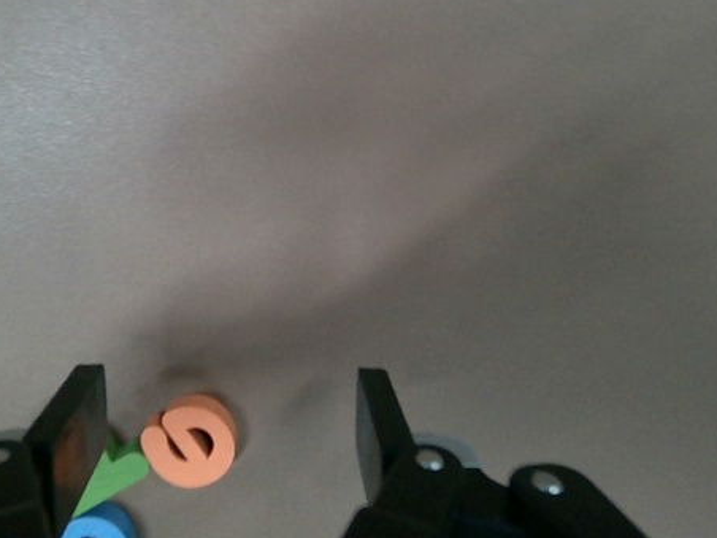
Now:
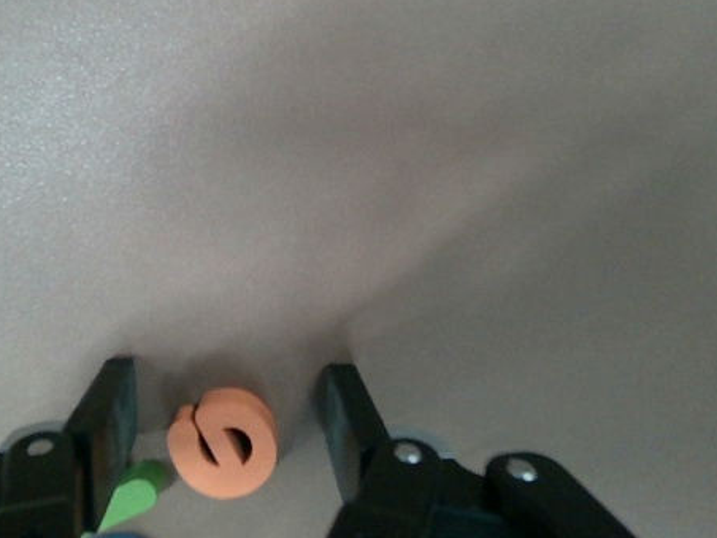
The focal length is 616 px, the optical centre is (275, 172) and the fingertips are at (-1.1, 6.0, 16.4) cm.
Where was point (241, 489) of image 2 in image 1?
[207, 478]
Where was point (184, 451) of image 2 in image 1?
[155, 449]
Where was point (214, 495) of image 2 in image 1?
[183, 484]
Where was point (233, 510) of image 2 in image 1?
[202, 495]
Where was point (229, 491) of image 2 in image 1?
[196, 480]
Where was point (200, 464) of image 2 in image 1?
[170, 459]
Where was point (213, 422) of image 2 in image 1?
[179, 425]
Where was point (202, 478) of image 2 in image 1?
[172, 470]
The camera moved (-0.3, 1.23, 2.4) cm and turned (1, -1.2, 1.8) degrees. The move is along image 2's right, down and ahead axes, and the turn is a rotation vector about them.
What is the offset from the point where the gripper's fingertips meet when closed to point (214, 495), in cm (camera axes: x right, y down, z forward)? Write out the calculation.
In image 1: (183, 484)
Lens distortion: small
Without the rotation = (183, 484) rotated by (-1, 1.2, -1.8) degrees = (205, 499)
Disparity in x = 205 - 214 = -9 px, too small to triangulate
Estimated depth ≈ 14.5 cm
Right of the camera = (x - centre x) · depth / focal length = (214 - 275) · 14.5 / 616 = -1.4 cm
Down from the camera = (y - centre y) · depth / focal length = (495 - 172) · 14.5 / 616 = 7.6 cm
From the fingertips = (right, down, depth) - fingertips = (-1.4, 7.6, 14.5) - (-1.1, 6.0, 16.4) = (-0.3, 1.6, -1.9) cm
Between the fingers? maybe
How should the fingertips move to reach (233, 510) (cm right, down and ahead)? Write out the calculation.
In image 1: (202, 495)
Lens distortion: small
Without the rotation = (202, 495) rotated by (-1, 1.2, -1.8) degrees = (225, 510)
Disparity in x = 225 - 233 = -8 px, too small to triangulate
Estimated depth ≈ 15.8 cm
Right of the camera = (x - centre x) · depth / focal length = (233 - 275) · 15.8 / 616 = -1.1 cm
Down from the camera = (y - centre y) · depth / focal length = (510 - 172) · 15.8 / 616 = 8.7 cm
From the fingertips = (right, down, depth) - fingertips = (-1.1, 8.7, 15.8) - (-1.1, 6.0, 16.4) = (0.0, 2.7, -0.6) cm
Between the fingers? no
